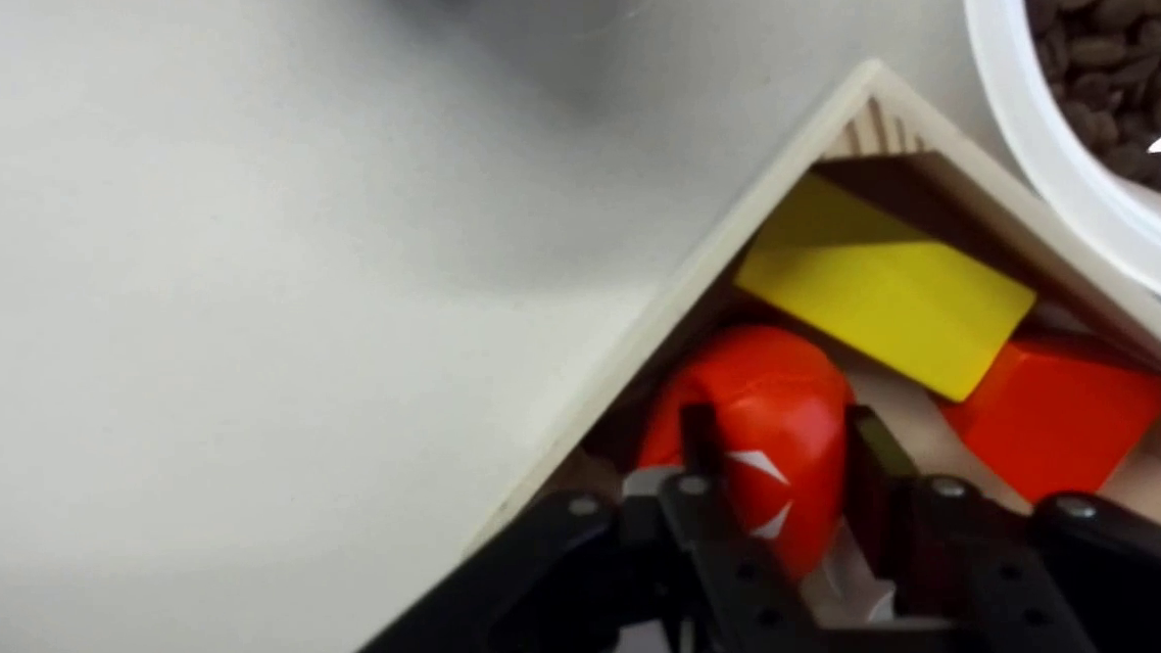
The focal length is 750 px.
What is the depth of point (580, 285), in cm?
21.1
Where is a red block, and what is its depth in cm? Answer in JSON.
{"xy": [1056, 409], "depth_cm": 16.2}
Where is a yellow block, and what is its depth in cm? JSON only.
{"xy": [887, 286], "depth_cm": 16.7}
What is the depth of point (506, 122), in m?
0.201
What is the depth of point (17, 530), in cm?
26.6
